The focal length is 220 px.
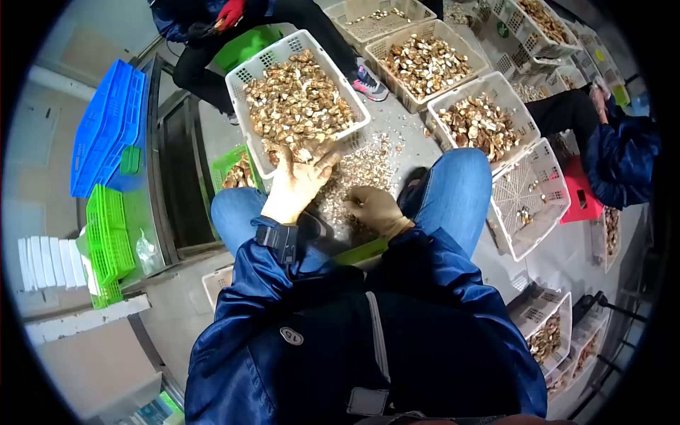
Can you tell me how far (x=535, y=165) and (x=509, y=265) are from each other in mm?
496

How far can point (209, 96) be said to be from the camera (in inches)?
29.56

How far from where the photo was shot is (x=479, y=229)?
352 millimetres

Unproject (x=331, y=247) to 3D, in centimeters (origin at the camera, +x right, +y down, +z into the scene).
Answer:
(-1.0, 16.4, 84.1)

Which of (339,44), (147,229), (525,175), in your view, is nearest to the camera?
(147,229)

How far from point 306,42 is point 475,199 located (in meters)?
0.766

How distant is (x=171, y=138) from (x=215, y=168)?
1.369ft

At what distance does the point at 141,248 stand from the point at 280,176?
0.501 m

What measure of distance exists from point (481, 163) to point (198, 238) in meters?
1.218

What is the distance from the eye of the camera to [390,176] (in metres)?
0.845

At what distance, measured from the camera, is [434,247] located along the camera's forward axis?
1.157 feet

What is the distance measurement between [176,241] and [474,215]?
1.199 meters

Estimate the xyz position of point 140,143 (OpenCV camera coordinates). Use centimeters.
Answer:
(-65.6, -20.9, 49.7)

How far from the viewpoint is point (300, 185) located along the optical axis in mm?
398

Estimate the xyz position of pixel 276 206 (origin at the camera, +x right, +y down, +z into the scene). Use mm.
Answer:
(-105, 3, 393)

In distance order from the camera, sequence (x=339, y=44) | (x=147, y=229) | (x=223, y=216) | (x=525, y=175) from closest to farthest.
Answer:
1. (x=223, y=216)
2. (x=147, y=229)
3. (x=339, y=44)
4. (x=525, y=175)

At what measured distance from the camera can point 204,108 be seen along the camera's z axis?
39.33 inches

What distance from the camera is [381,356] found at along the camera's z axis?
174mm

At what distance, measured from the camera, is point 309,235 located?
72.8cm

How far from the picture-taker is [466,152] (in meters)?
0.355

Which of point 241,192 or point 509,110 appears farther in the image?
point 509,110

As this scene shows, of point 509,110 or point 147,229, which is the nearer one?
point 147,229
